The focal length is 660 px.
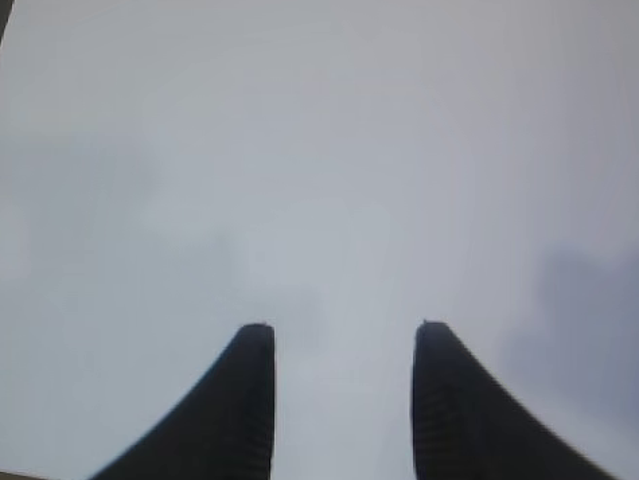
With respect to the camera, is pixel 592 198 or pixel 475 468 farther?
pixel 592 198

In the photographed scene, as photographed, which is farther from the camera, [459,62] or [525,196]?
[459,62]

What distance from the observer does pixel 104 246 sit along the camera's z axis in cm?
34.3

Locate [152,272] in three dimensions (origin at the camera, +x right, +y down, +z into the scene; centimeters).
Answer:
(-8.3, 1.6, 33.4)

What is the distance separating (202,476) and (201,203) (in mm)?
272

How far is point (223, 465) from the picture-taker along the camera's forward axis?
3.07 inches

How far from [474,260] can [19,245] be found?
9.18 inches

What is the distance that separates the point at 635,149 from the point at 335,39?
0.523ft

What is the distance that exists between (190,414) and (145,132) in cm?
28.9

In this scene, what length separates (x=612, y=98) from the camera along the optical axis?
0.313 meters

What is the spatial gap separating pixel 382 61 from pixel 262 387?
0.876 feet

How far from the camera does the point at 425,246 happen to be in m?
0.312

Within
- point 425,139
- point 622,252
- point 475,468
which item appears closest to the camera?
point 475,468

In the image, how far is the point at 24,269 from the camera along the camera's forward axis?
348 millimetres

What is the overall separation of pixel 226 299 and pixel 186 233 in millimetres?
41

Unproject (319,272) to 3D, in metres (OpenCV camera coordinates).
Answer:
(0.000, 0.015, 0.318)

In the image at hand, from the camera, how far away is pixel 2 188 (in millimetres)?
363

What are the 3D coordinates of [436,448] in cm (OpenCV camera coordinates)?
(1.7, 3.1, 10.1)

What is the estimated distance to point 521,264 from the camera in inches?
11.87

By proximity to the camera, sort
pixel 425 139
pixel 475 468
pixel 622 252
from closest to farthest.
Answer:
pixel 475 468
pixel 622 252
pixel 425 139

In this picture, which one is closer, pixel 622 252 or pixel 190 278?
pixel 622 252

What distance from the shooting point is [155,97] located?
0.360 m

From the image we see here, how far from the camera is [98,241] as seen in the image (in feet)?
1.128
